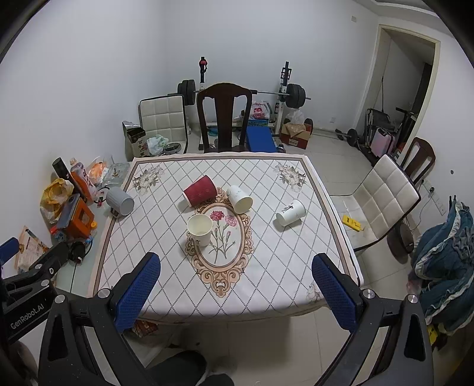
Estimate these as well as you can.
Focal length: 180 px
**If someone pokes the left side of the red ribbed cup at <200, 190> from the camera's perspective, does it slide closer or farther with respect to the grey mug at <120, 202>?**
farther

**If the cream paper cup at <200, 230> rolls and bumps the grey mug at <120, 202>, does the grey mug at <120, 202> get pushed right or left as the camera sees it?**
left

